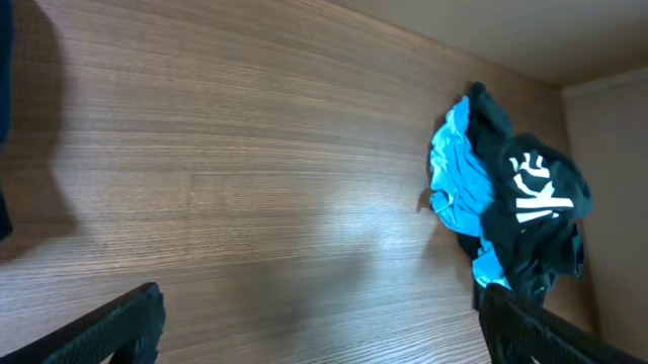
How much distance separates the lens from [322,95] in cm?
47.4

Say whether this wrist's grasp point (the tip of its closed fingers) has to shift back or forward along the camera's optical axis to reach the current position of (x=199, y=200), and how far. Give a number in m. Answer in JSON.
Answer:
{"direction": "forward", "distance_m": 0.272}

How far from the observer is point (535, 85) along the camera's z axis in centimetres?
81.0

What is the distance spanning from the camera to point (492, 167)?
1.814 ft

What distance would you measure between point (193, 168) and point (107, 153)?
0.084m

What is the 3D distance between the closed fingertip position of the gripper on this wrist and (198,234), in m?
0.301

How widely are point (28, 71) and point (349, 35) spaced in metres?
0.403

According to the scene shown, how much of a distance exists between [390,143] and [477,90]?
0.815 ft

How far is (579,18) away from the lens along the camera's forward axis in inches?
22.81

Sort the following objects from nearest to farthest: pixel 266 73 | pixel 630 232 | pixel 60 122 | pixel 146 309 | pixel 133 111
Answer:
pixel 146 309, pixel 60 122, pixel 133 111, pixel 266 73, pixel 630 232

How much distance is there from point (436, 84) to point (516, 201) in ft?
0.835

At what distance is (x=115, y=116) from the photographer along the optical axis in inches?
13.27

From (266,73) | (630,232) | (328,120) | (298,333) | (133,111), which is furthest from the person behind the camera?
(630,232)

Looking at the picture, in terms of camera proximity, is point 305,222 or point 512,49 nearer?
point 305,222

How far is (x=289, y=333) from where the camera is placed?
15.63 inches

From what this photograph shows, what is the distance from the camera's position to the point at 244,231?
1.275 ft

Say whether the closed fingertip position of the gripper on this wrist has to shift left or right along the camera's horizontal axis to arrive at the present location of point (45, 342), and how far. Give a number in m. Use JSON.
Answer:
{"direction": "left", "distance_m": 0.052}

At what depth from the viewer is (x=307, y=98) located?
460 mm

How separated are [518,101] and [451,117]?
282 mm

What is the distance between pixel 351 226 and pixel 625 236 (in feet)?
2.506

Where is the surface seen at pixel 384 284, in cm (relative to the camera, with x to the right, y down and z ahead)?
(8.8, 15.0, 48.2)

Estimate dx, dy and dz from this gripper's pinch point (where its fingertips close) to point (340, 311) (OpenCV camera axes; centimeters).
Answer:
(2.3, 14.0, 34.3)

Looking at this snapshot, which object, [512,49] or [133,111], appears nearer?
[133,111]

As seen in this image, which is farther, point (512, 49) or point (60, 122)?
point (512, 49)

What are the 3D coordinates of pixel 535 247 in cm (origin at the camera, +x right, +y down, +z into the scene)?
(33.1, 10.2, 51.0)

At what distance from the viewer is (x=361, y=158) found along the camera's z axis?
0.495 m

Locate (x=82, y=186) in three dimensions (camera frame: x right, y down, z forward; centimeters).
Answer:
(-23.4, 0.4, 31.4)
